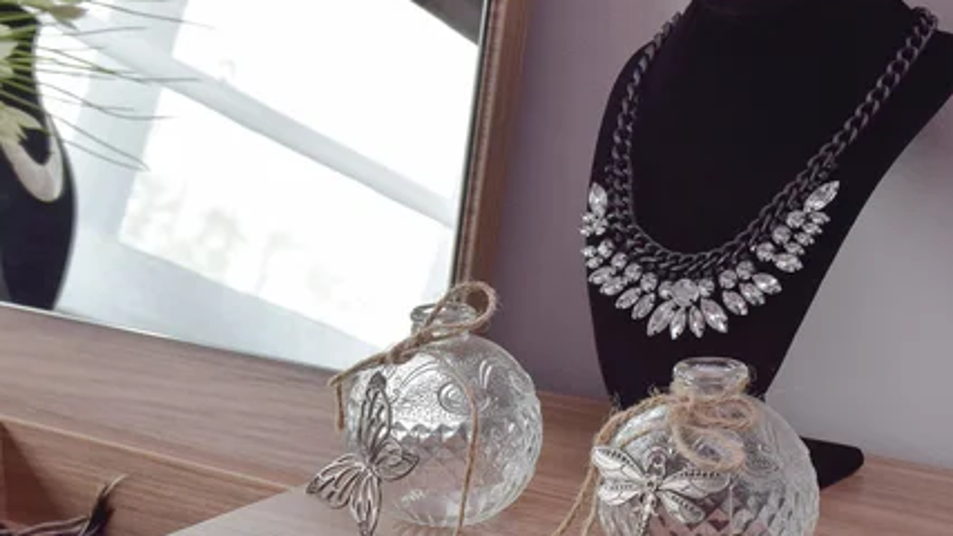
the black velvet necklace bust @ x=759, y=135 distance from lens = 126.4 cm
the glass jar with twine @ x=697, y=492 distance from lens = 108.4 cm
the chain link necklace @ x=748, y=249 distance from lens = 125.6 cm
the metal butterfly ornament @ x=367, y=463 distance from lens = 119.3 cm
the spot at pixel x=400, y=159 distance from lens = 141.1 cm
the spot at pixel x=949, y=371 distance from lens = 132.5 cm
